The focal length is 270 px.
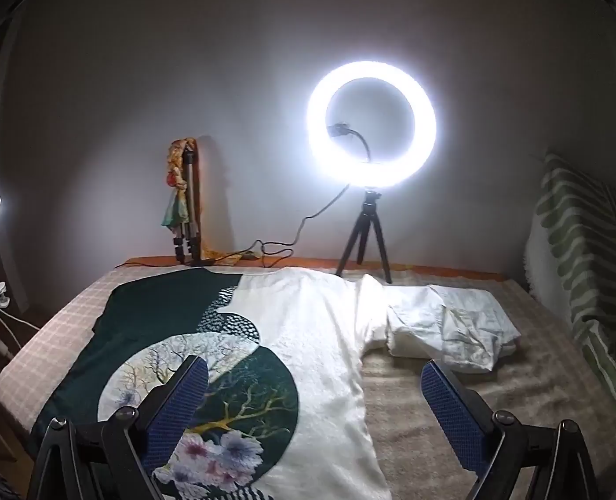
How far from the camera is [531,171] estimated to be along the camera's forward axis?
586mm

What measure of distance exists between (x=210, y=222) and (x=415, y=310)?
0.586m

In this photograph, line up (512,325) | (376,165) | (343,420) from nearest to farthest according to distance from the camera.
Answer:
(343,420)
(512,325)
(376,165)

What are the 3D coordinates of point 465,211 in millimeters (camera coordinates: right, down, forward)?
(442, -118, 670)

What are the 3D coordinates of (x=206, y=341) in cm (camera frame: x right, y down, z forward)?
(-16.2, 14.2, 39.0)

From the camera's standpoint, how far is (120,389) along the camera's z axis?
276 mm

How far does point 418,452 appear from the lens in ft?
0.740

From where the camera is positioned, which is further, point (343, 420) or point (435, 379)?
point (343, 420)

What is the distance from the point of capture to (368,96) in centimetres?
57.5

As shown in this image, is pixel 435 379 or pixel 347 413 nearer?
pixel 435 379

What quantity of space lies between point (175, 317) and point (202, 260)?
0.265 metres

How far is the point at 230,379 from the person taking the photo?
313 millimetres

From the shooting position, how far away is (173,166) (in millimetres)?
584

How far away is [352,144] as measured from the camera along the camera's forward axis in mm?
601

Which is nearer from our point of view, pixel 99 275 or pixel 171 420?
pixel 171 420

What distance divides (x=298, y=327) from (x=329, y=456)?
23.3cm

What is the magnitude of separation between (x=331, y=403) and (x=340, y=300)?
0.241 m

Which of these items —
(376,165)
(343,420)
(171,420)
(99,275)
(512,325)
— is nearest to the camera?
(171,420)

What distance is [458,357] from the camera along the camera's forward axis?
33.6cm

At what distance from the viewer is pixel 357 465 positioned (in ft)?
0.676

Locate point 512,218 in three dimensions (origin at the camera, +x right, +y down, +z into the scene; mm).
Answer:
(616, -114, 645)

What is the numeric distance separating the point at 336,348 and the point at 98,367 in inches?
15.33

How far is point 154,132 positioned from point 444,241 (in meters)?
0.885
